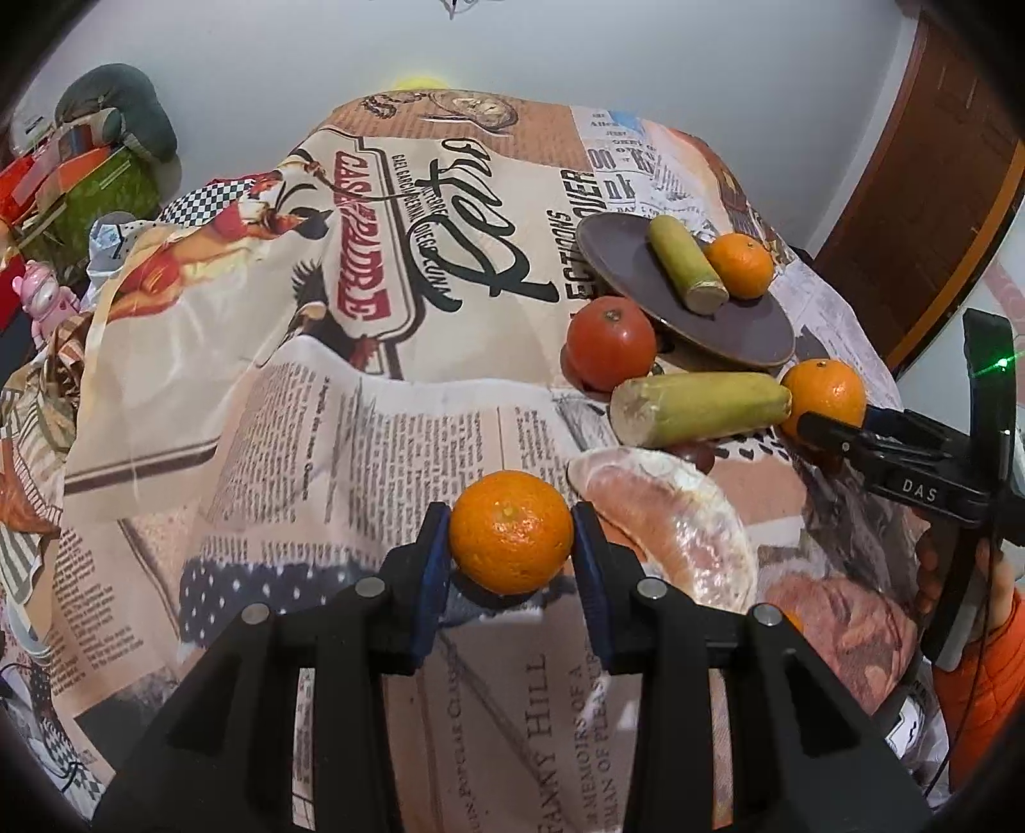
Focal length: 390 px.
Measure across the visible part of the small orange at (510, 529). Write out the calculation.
Physical size ~ 3.6 cm
Endpoints: (510, 470), (510, 596)
Apparent size = 596 - 470 = 126 px
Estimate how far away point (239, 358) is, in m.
0.186
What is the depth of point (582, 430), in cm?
19.2
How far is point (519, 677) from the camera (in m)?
0.118
